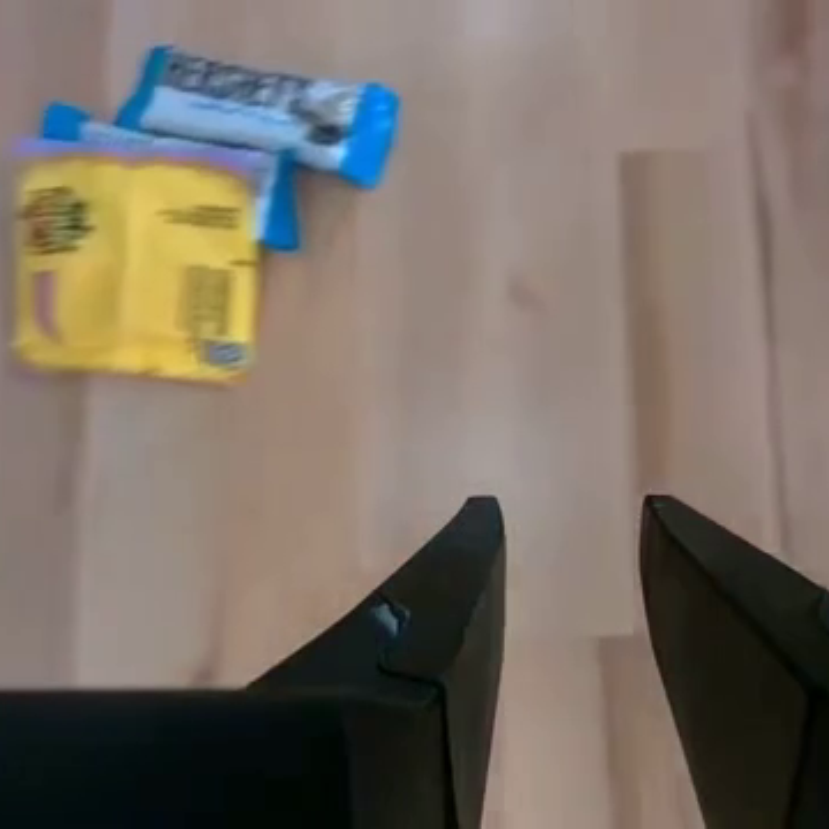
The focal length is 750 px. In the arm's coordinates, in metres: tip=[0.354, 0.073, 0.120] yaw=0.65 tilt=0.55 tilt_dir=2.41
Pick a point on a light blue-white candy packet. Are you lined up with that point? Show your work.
Light blue-white candy packet: pixel (203, 100)
Where the gripper would land: (599, 542)
Error right in the picture: about -0.127 m
Error up in the picture: about 0.144 m
Picture right, in the arm's axes = (cos(yaw), sin(yaw)) = (cos(0.65), sin(0.65)) = (0.796, 0.605)
Picture up, in the arm's axes = (-sin(yaw), cos(yaw)) = (-0.605, 0.796)
Move = error right * picture right + error up * picture up = -0.127 * (0.796, 0.605) + 0.144 * (-0.605, 0.796) = (-0.188, 0.038) m
Goal = tip + move = (0.354, 0.073) + (-0.188, 0.038) = (0.166, 0.111) m
Distance to move = sqrt((-0.188)^2 + 0.038^2) = 0.192 m
Lined up (within 0.02 m)? 0.192 >= 0.02, so no
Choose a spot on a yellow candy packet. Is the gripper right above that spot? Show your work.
Yellow candy packet: pixel (137, 217)
Where the gripper would land: (599, 542)
Error right in the picture: about -0.144 m
Error up in the picture: about 0.102 m
Picture right, in the arm's axes = (cos(yaw), sin(yaw)) = (cos(0.65), sin(0.65)) = (0.796, 0.605)
Picture up, in the arm's axes = (-sin(yaw), cos(yaw)) = (-0.605, 0.796)
Move = error right * picture right + error up * picture up = -0.144 * (0.796, 0.605) + 0.102 * (-0.605, 0.796) = (-0.176, -0.006) m
Goal = tip + move = (0.354, 0.073) + (-0.176, -0.006) = (0.178, 0.067) m
Distance to move = sqrt((-0.176)^2 + (-0.006)^2) = 0.176 m
Lined up (within 0.02 m)? 0.176 >= 0.02, so no
